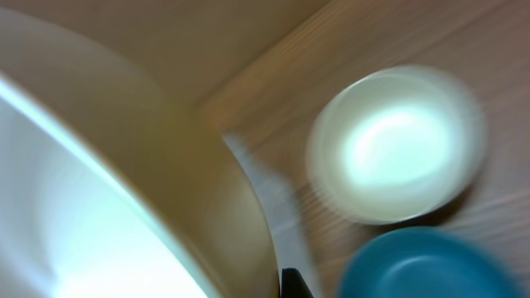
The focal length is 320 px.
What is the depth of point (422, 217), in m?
0.36
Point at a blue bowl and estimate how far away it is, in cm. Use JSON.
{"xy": [429, 295], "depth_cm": 33.6}
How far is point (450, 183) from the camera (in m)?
0.35
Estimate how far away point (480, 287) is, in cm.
31.4
